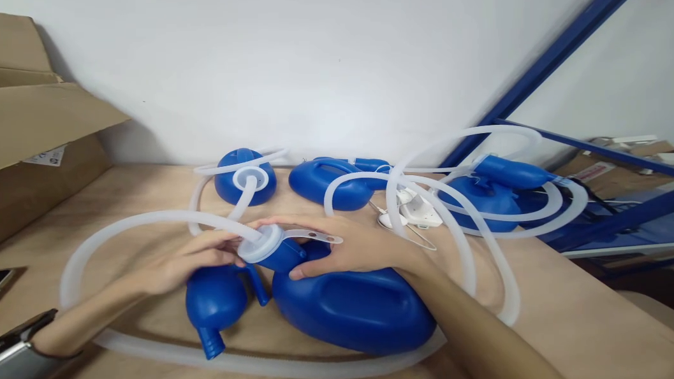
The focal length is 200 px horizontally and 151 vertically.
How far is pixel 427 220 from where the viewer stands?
1.655 feet

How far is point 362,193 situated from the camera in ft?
1.50

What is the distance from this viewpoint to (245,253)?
213 mm

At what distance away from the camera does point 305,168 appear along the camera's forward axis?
47.0cm

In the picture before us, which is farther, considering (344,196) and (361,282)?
(344,196)

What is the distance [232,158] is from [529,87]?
0.78m

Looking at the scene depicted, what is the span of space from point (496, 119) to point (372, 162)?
38.2cm

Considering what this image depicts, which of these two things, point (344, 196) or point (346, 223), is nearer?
point (346, 223)

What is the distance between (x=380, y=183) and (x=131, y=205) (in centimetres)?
53.4

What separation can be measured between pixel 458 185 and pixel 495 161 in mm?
108

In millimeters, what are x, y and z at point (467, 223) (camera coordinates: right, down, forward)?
(275, 94, 507)

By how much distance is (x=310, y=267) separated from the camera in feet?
0.75

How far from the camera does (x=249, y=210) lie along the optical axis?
41.8 centimetres

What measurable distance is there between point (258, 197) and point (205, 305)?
0.843 ft

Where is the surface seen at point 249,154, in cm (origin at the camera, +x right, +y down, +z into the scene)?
(-19.3, -10.4, 40.2)

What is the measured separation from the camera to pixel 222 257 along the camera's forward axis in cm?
20.2

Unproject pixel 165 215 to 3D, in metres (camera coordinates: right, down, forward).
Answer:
(-0.199, 0.042, 0.201)

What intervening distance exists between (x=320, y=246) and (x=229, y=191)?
251 mm

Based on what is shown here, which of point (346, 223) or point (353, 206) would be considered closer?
point (346, 223)

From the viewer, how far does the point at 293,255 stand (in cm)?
23.5

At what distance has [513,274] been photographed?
17.81 inches
